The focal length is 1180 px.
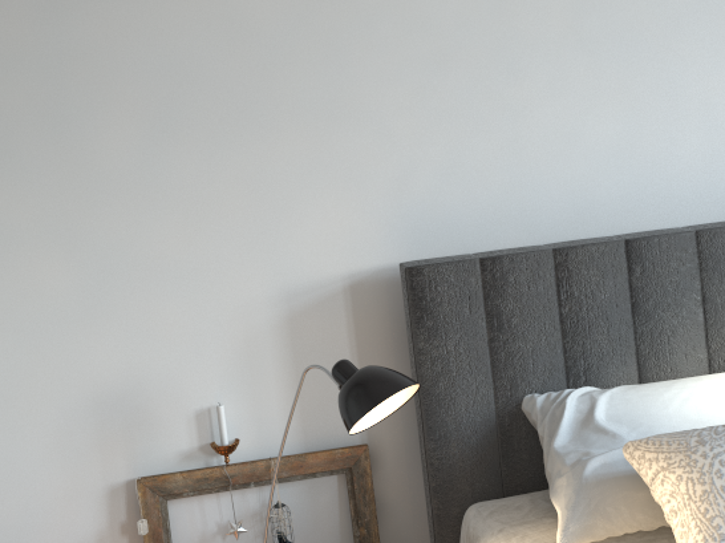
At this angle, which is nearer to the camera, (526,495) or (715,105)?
(526,495)

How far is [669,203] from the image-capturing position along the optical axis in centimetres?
279

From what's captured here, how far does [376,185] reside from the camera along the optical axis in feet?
8.92

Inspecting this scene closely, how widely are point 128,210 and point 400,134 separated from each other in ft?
2.10

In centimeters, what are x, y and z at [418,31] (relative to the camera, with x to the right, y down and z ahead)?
(13, -55, 269)

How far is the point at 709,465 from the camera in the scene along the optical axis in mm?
2067

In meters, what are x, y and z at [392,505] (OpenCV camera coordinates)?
(0.07, 0.55, 2.80)

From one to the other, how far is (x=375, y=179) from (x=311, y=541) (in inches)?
33.7

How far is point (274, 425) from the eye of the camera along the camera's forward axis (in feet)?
9.05

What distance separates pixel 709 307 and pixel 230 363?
3.62 feet

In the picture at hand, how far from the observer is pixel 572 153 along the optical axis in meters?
2.76

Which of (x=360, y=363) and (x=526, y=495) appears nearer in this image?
(x=526, y=495)

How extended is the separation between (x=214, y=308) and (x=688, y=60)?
126 centimetres

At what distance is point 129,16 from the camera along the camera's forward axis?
103 inches

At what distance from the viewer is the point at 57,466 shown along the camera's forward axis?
2719 millimetres

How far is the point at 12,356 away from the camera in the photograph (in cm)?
268

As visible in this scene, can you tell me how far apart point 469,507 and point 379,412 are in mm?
468

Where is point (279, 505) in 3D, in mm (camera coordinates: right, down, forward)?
(-187, 530, 2726)

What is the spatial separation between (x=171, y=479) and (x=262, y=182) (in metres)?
0.70

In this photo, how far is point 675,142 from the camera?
2777 millimetres
